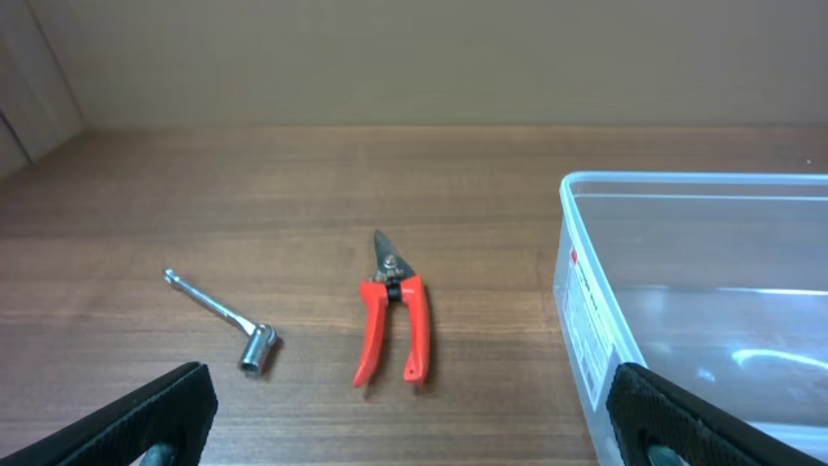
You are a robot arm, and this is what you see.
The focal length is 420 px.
which closer to fingertip, the red pliers or the container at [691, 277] red pliers
Are my fingertips within 30 cm of the printed label? yes
